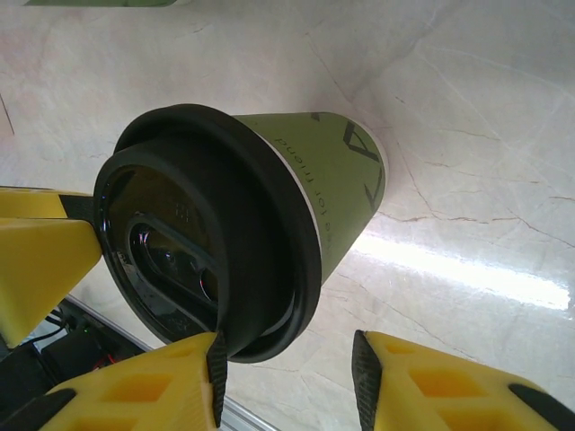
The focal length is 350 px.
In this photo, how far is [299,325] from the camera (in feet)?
0.32

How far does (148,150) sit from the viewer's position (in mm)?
93

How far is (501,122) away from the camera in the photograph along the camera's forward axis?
0.15m

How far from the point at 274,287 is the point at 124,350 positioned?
0.44m

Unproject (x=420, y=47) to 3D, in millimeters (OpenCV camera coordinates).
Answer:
(61, -75, 156)

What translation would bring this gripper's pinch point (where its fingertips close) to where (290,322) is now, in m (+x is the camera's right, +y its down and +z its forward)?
(0.001, -0.005, 0.007)

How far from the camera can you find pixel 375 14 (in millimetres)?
162

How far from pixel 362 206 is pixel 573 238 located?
0.306ft

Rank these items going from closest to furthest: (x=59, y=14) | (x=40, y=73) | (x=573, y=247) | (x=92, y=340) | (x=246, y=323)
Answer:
(x=246, y=323) < (x=573, y=247) < (x=59, y=14) < (x=40, y=73) < (x=92, y=340)

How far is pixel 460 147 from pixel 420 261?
6.4 cm

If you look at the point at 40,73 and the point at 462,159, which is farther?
the point at 40,73

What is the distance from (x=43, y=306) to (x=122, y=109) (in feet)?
0.75

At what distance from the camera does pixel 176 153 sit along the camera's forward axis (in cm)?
9.1

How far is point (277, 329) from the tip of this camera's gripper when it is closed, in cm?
1.3

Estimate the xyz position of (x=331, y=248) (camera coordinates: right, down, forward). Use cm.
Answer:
(1.5, 1.0, 11.1)

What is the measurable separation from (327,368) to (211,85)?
0.22m

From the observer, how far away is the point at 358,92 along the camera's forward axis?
17.8 centimetres

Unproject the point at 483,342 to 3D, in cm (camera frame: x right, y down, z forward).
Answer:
(10.6, 6.7, 18.6)

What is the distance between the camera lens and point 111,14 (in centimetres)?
26.2

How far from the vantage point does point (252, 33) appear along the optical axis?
0.20 m

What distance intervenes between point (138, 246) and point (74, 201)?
0.09 metres

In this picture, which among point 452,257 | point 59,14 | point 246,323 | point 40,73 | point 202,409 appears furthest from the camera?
point 40,73

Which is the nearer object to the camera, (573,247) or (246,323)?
(246,323)

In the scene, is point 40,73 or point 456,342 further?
point 40,73

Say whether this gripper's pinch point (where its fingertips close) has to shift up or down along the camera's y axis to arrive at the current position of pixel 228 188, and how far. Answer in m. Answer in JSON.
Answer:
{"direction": "up", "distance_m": 0.042}

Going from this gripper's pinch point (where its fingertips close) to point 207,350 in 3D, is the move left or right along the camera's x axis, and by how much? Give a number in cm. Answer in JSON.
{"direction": "left", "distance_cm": 1.8}

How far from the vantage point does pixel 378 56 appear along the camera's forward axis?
167 millimetres
